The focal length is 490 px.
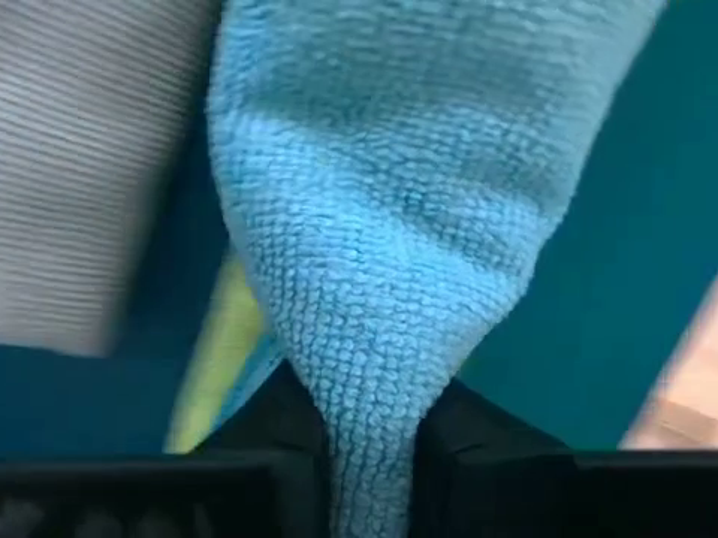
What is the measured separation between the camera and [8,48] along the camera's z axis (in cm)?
9.0

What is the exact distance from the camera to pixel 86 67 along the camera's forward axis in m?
0.097

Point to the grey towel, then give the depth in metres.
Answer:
(3, 150), 0.096 metres

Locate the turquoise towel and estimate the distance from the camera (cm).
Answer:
(421, 224), 8.4 cm

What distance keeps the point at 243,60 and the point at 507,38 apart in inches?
1.81

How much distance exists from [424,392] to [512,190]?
39 millimetres

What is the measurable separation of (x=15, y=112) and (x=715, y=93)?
16.8cm

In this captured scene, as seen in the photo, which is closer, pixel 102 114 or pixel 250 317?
pixel 102 114

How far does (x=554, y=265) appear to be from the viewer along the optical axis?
0.140 m

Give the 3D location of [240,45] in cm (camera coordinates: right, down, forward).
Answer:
(-2.2, -4.1, 8.8)

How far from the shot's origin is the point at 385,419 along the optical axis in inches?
2.83

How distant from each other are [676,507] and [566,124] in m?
0.066

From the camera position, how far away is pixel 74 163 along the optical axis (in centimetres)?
10.3

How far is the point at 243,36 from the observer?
0.088m

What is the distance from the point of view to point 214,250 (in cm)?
13.4

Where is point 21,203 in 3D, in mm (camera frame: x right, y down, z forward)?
(-75, -15, 101)

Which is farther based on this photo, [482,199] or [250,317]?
[250,317]

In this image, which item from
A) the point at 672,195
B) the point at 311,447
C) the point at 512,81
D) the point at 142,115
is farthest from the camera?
the point at 672,195

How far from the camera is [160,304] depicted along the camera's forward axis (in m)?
0.137
